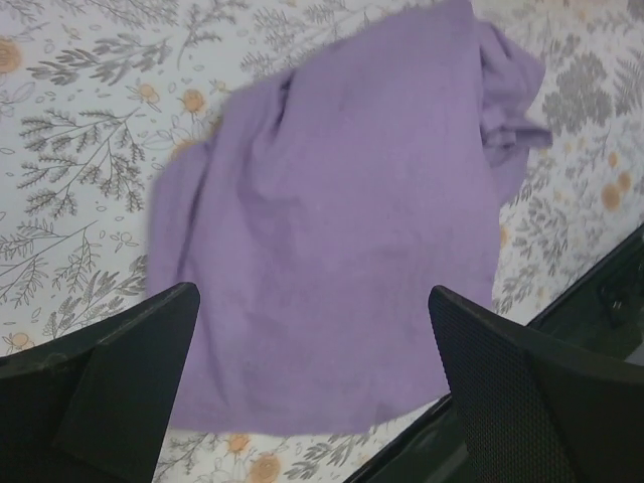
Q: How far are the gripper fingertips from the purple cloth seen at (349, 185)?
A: about 21.4 cm
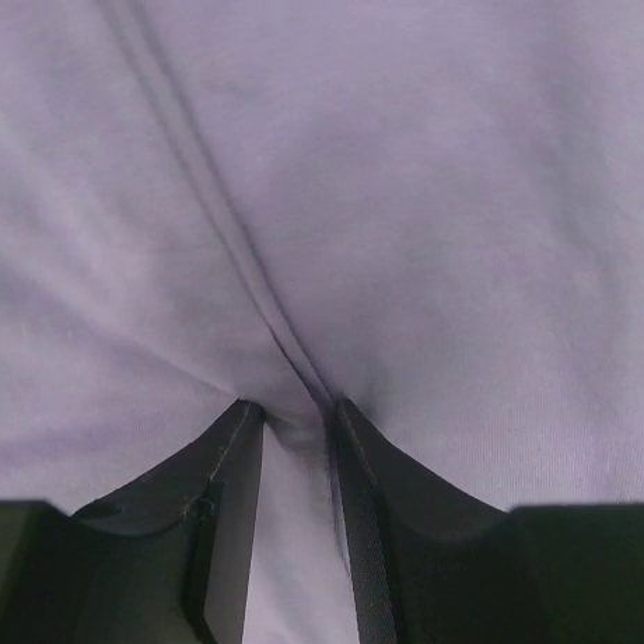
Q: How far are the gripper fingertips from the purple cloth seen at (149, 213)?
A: about 6.2 cm
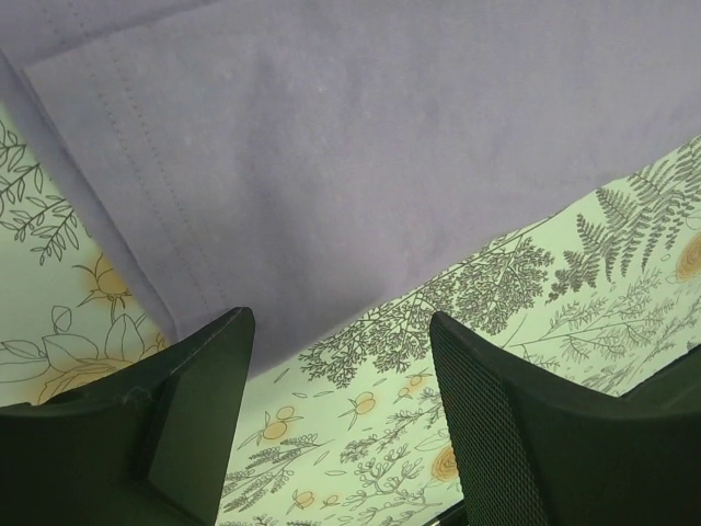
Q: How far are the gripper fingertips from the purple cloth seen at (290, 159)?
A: about 5.7 cm
